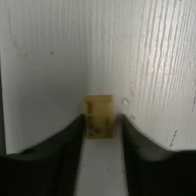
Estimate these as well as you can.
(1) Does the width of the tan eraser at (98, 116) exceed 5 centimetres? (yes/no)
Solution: no
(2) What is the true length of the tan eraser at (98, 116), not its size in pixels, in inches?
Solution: 1.3 inches
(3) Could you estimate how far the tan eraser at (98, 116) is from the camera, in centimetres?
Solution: 13.9 centimetres
